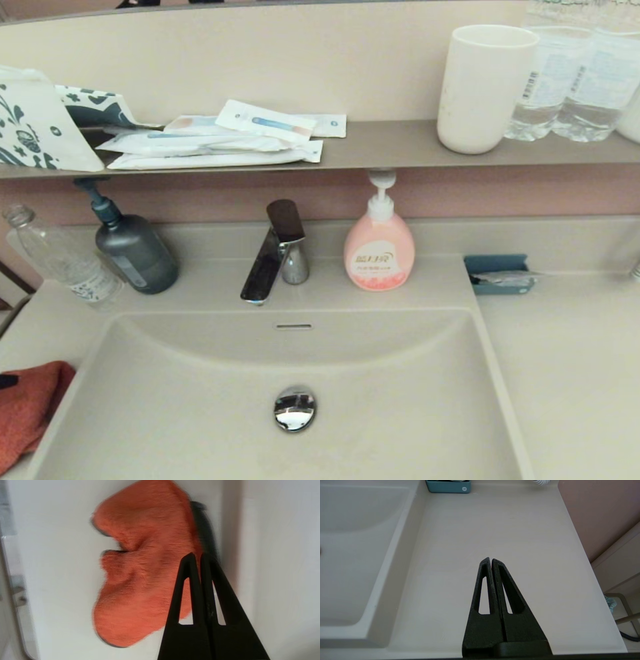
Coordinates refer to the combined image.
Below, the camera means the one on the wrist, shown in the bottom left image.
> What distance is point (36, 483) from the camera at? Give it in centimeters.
22.5 cm
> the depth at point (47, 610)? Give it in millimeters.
258 mm
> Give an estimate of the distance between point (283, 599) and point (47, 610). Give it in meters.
0.289 m
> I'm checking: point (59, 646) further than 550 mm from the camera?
Nope
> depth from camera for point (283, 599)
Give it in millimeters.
267 mm
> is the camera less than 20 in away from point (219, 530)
Yep
